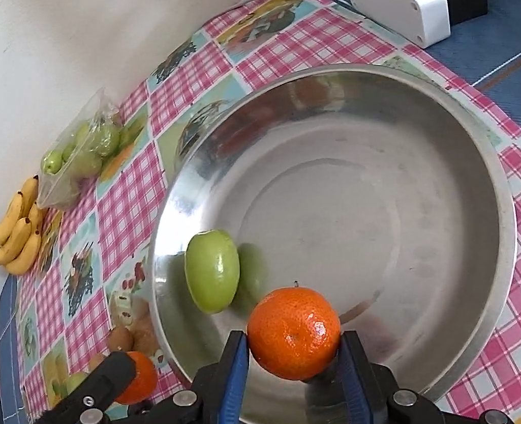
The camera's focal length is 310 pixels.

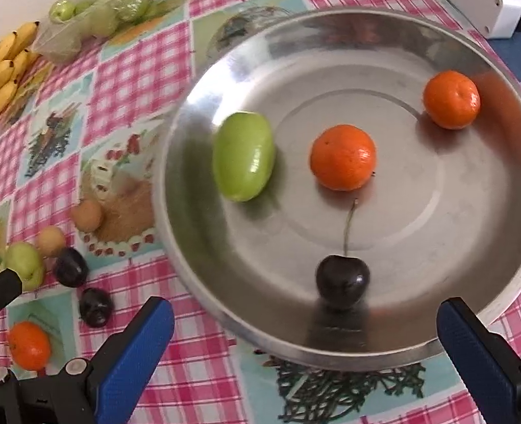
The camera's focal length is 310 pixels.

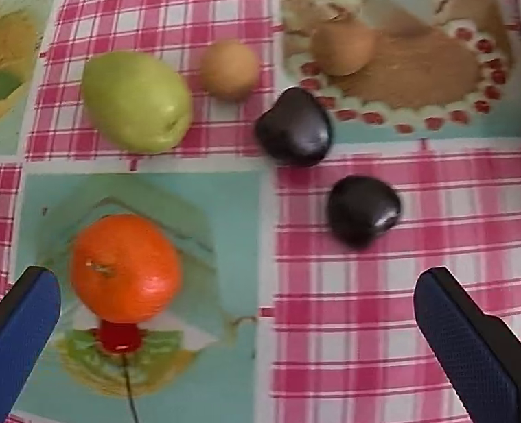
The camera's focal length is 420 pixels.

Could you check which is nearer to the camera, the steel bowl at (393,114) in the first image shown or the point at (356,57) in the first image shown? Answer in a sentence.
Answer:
The nearer to the camera, of the steel bowl at (393,114) in the first image shown and the point at (356,57) in the first image shown, is the steel bowl at (393,114) in the first image shown.
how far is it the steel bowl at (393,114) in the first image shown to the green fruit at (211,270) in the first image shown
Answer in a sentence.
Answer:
The segment joining the steel bowl at (393,114) in the first image shown and the green fruit at (211,270) in the first image shown has a length of 6.0 in.
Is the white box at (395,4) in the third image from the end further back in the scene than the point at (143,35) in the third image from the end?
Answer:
No.
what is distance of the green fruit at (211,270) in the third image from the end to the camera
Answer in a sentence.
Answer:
Measured from the camera, the green fruit at (211,270) in the third image from the end is 7.5 in away.
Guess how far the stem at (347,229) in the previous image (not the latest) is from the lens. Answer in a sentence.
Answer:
The z-distance from the camera to the stem at (347,229) in the previous image (not the latest) is 6.7 in.
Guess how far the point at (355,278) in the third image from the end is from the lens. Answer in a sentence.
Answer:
The z-distance from the camera to the point at (355,278) in the third image from the end is 6.6 in.
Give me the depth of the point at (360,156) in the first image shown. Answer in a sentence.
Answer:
Seen from the camera, the point at (360,156) in the first image shown lies at a depth of 7.8 in.
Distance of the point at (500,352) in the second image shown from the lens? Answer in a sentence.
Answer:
Looking through the camera, the point at (500,352) in the second image shown is about 2.3 in away.
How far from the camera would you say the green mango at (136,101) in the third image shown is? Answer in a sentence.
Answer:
Seen from the camera, the green mango at (136,101) in the third image shown lies at a depth of 5.7 in.
